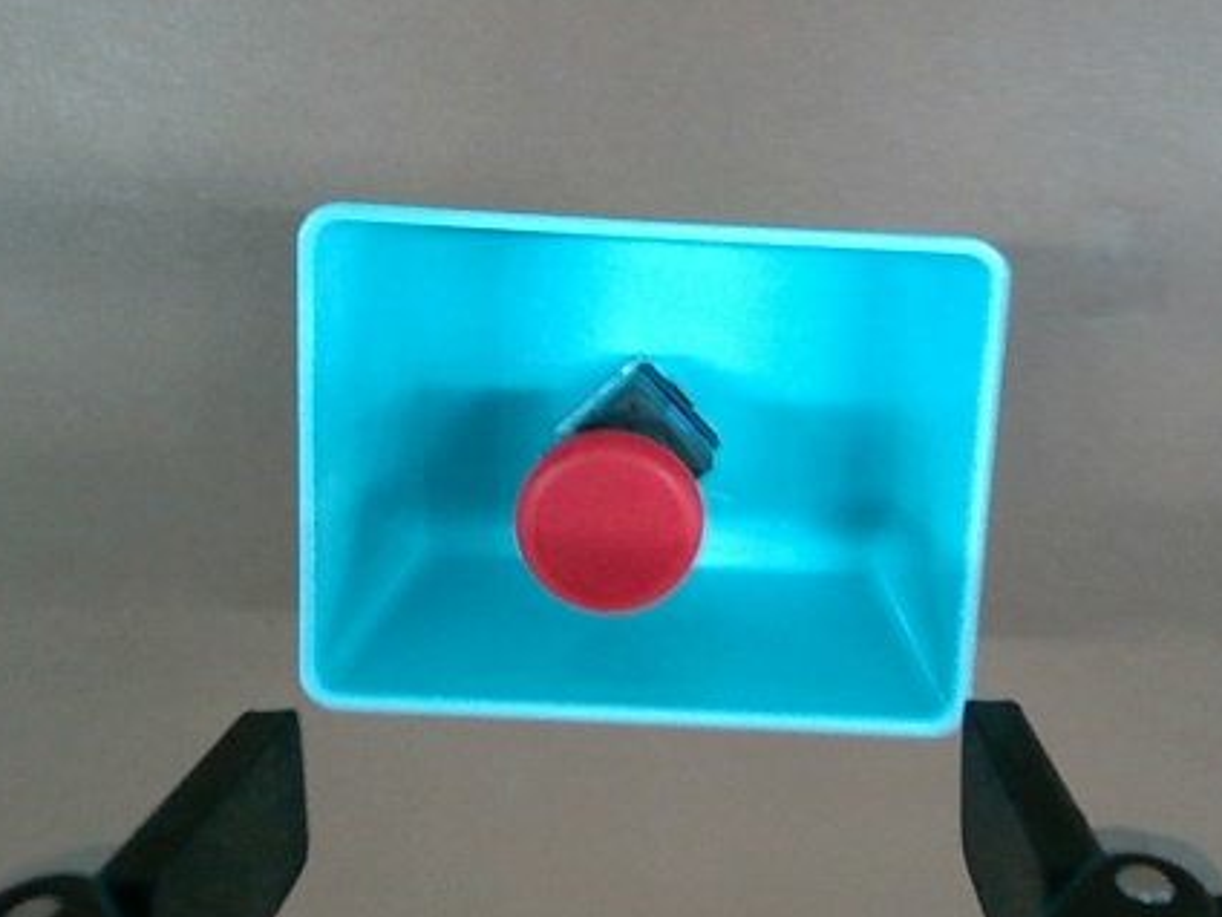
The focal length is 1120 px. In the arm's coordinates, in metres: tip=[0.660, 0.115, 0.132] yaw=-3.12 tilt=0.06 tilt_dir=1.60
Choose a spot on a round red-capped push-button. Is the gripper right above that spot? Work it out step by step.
Round red-capped push-button: at (615, 511)
Where the gripper would land: (658, 569)
Error right in the image ≈ -0.009 m
Error up in the image ≈ 0.012 m
Image right, in the arm's axes = (cos(yaw), sin(yaw)) = (cos(-3.12), sin(-3.12)) = (-1.000, -0.022)
Image up, in the arm's axes = (-sin(yaw), cos(yaw)) = (0.022, -1.000)
Move = error right · image right + error up · image up = -0.009 · (-1.000, -0.022) + 0.012 · (0.022, -1.000) = (0.009, -0.012) m
Goal = tip + move = (0.660, 0.115) + (0.009, -0.012) = (0.669, 0.103) m
Distance to move = √(0.009² + (-0.012)²) = 0.015 m
Lined up (within 0.02 m)? 0.015 < 0.02, so yes
